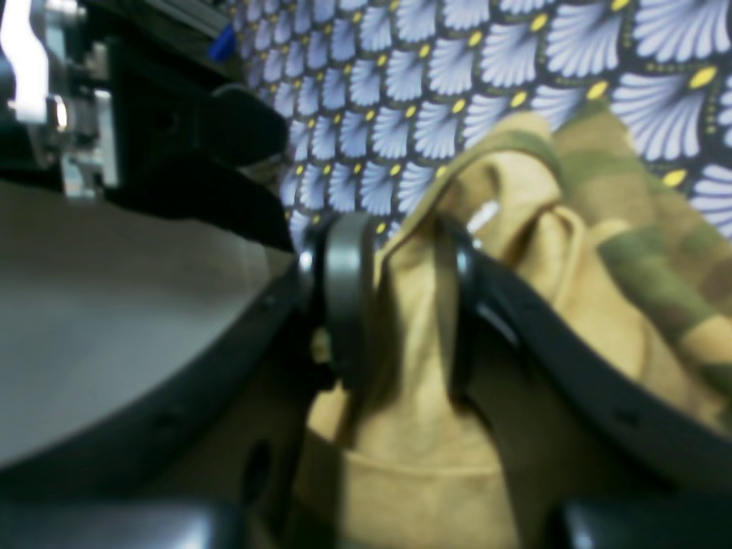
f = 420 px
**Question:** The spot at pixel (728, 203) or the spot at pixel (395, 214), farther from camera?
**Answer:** the spot at pixel (395, 214)

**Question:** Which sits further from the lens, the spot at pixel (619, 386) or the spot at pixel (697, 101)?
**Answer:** the spot at pixel (697, 101)

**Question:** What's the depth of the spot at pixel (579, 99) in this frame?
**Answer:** 130 millimeters

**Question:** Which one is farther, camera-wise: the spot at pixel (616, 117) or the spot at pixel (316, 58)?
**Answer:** the spot at pixel (316, 58)

